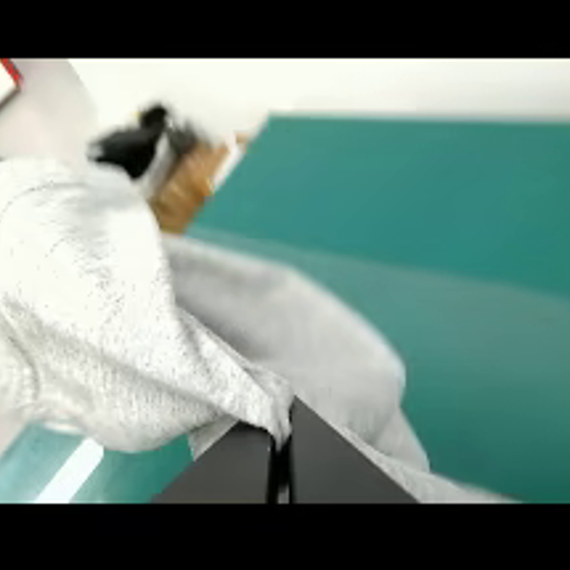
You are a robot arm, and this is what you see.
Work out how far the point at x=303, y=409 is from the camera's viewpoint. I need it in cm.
about 18.2 cm
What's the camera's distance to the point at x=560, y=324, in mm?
about 725 mm
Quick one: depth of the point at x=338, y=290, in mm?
about 863 mm
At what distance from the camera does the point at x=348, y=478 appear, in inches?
about 5.3 in
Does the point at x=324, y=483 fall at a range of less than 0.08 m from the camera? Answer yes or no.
no
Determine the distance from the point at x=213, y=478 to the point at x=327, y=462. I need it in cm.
about 2.8 cm
